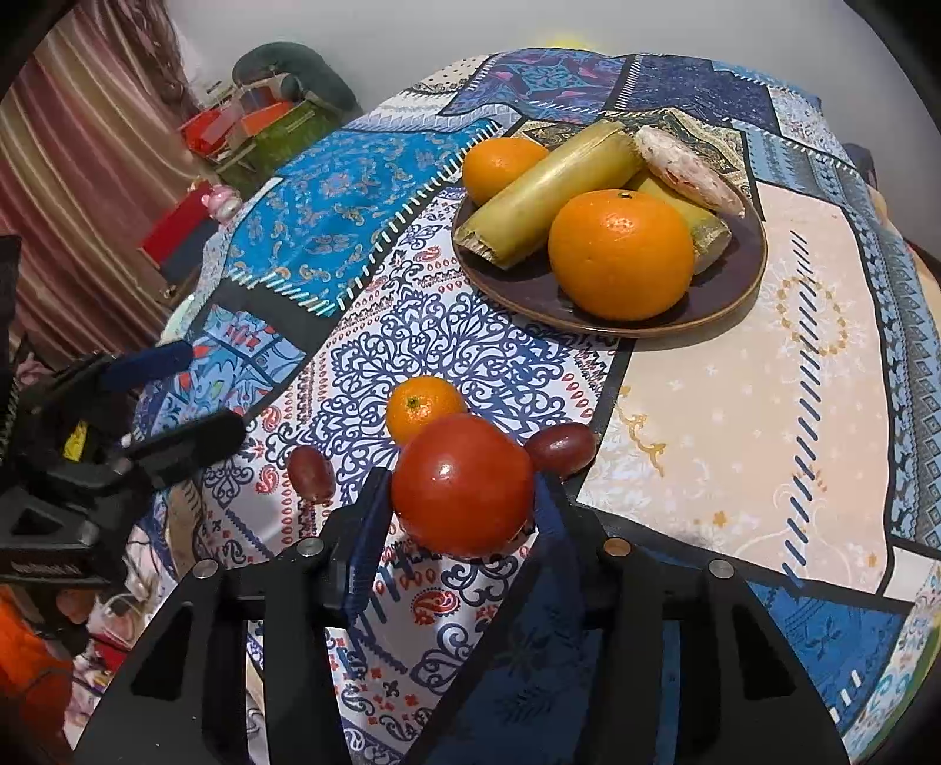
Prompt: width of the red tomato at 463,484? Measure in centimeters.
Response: 4 cm.

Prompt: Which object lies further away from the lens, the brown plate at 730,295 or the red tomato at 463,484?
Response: The brown plate.

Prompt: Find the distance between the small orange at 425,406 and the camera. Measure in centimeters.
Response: 14 cm.

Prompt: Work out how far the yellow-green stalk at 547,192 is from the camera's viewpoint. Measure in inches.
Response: 6 in.

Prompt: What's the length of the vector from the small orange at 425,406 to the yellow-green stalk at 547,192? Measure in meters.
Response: 0.12 m.

